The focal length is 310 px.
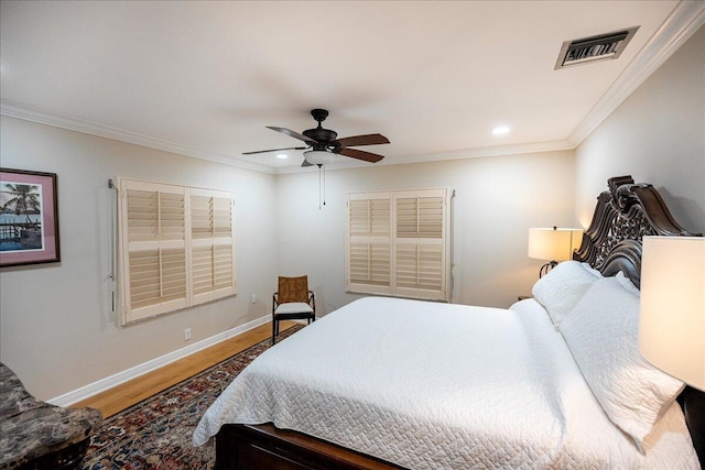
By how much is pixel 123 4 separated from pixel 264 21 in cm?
57

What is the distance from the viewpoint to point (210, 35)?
4.88 feet

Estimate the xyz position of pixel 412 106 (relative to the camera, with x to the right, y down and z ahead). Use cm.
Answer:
(47, -101, 239)

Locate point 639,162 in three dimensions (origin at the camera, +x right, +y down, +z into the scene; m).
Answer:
(1.77, -0.45, 1.88)

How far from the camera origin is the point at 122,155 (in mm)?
3045

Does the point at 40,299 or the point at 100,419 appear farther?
the point at 40,299

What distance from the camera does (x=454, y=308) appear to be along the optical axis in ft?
9.46

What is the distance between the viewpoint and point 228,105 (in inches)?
92.4

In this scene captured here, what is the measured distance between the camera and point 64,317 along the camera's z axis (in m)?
2.66

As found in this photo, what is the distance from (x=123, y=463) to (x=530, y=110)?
3.87 meters

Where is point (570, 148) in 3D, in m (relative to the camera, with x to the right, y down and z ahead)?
(2.39, -0.96, 3.36)

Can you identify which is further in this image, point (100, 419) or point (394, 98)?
point (394, 98)

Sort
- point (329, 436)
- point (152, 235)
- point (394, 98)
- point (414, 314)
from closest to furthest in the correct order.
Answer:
point (329, 436), point (394, 98), point (414, 314), point (152, 235)

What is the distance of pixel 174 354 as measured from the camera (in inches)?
138

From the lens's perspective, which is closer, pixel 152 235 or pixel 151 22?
pixel 151 22

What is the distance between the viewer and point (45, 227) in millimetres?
2535

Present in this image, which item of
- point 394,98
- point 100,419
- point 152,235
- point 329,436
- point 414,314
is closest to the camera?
point 100,419

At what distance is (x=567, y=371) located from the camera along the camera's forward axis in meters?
1.46

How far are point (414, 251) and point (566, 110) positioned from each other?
2231 mm

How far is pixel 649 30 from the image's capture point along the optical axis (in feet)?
4.81

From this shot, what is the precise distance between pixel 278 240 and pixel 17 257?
3.05 metres

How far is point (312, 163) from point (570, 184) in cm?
287

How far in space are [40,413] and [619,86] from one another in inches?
140
